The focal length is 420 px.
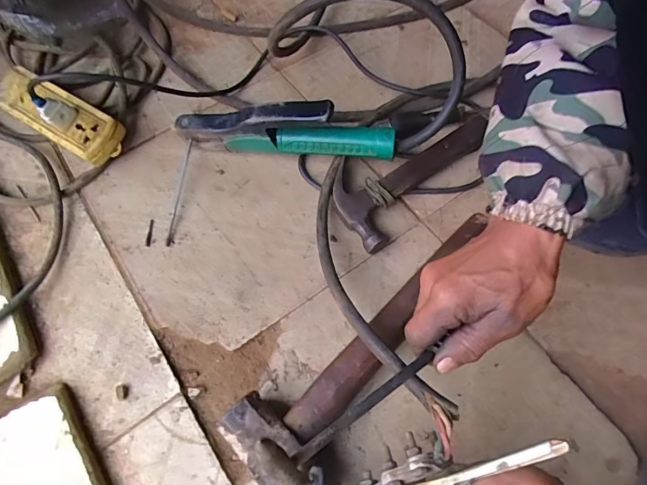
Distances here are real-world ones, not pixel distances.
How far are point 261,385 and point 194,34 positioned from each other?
1.702 feet

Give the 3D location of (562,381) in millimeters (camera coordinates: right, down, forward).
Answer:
(224, 130, 399)

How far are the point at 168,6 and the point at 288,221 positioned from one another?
1.463 ft

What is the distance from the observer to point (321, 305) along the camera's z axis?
1.437 feet

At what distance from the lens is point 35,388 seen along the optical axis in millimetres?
422

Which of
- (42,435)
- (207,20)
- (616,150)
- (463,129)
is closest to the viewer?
(616,150)

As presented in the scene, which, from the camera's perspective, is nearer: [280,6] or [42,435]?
[42,435]

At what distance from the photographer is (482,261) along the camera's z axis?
29.8 centimetres

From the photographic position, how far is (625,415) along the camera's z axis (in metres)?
0.39

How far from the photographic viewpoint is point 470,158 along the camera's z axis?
50.0 centimetres

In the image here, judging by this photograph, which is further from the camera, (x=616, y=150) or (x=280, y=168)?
(x=280, y=168)

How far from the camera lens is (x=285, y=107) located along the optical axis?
439mm

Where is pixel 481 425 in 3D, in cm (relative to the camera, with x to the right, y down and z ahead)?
(14.4, 16.5, 38.8)

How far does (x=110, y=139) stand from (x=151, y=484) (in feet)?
1.22

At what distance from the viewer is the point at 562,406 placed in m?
0.39

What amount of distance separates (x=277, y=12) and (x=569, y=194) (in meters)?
0.55

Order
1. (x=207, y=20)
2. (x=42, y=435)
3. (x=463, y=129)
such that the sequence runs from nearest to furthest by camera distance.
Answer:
(x=42, y=435) → (x=463, y=129) → (x=207, y=20)

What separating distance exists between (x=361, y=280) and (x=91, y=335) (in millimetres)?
284

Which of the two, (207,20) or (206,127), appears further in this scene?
(207,20)

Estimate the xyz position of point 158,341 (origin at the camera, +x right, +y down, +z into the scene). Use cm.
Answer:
(-16.8, 10.0, 43.5)

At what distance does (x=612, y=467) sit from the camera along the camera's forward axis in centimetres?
37.1

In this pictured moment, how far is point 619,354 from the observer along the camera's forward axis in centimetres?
41.2

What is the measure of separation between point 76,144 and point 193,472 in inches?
15.13
